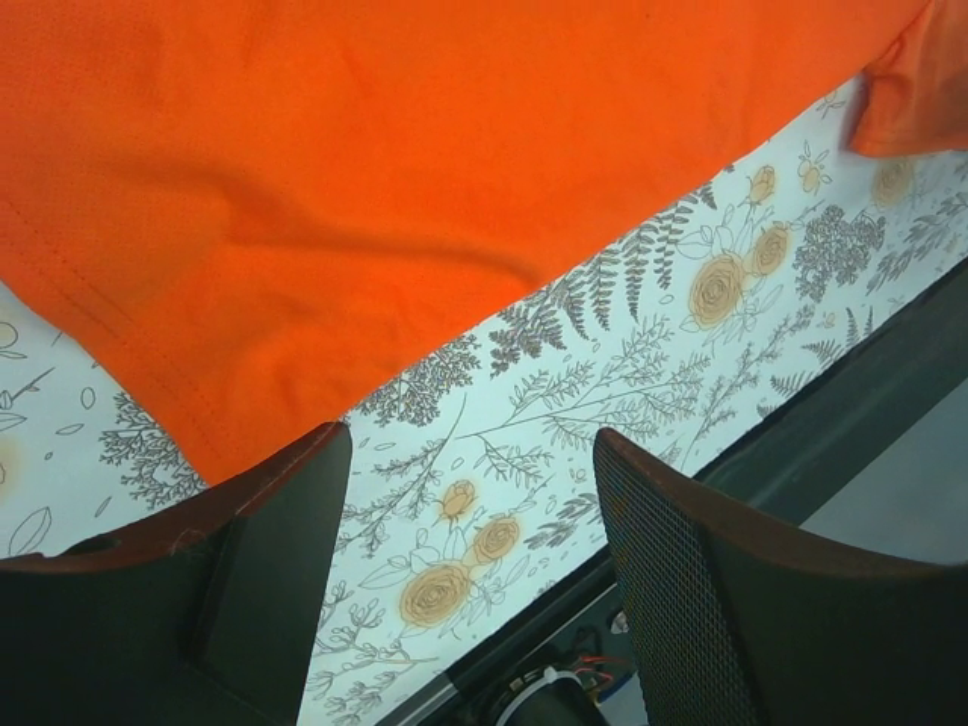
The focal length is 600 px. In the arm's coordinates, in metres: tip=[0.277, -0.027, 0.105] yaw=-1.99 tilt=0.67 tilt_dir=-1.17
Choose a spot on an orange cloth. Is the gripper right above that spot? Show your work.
Orange cloth: at (266, 197)
Where the gripper would land: (353, 331)
Offset right in the picture ≈ -0.025 m
Offset up in the picture ≈ 0.051 m
Picture right, in the arm's axes = (cos(yaw), sin(yaw)) = (cos(-1.99), sin(-1.99)) = (-0.407, -0.913)
Picture up, in the arm's axes = (-sin(yaw), cos(yaw)) = (0.913, -0.407)
Move = offset right * picture right + offset up * picture up = -0.025 * (-0.407, -0.913) + 0.051 * (0.913, -0.407) = (0.057, 0.002) m
Target = tip + move = (0.277, -0.027) + (0.057, 0.002) = (0.334, -0.025) m
Length of the move = sqrt(0.057^2 + 0.002^2) = 0.057 m
Lined up (within 0.02 m)? 0.057 >= 0.02, so no
